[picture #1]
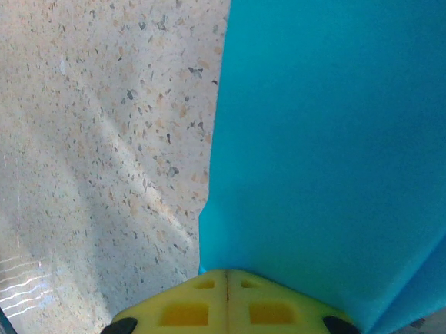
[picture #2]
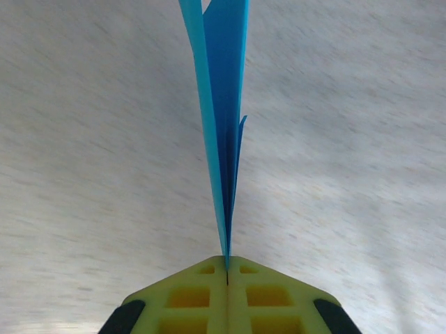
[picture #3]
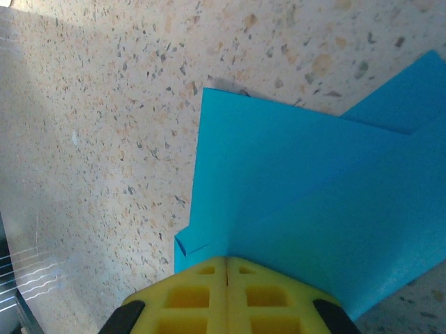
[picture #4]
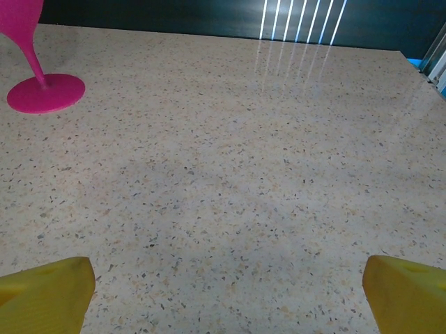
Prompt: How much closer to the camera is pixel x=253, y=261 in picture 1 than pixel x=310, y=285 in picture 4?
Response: 8.7 cm

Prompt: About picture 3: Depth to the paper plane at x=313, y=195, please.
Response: 6.7 cm

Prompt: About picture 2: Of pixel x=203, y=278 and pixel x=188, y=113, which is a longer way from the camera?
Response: Pixel x=188, y=113

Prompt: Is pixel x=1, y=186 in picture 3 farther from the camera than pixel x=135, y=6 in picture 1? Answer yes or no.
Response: Yes

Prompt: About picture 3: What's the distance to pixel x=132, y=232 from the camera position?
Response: 14.4 cm

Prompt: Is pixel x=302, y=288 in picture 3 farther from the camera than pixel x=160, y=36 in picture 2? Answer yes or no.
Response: No

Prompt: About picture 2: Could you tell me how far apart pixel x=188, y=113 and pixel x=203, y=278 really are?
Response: 21.1 cm

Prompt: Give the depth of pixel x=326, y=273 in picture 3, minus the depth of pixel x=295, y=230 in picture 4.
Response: -12.9 cm

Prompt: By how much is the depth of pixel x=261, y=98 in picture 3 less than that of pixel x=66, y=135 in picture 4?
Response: 17.4 cm

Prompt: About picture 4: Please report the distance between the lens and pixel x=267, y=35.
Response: 41.9 cm

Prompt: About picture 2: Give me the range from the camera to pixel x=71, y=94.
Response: 25.5 cm

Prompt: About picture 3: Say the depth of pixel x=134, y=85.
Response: 11.7 cm

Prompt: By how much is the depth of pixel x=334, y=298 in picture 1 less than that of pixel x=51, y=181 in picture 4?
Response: 14.4 cm

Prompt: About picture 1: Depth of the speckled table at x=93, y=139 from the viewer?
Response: 15.2 cm

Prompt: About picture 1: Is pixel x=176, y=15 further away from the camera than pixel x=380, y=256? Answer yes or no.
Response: Yes

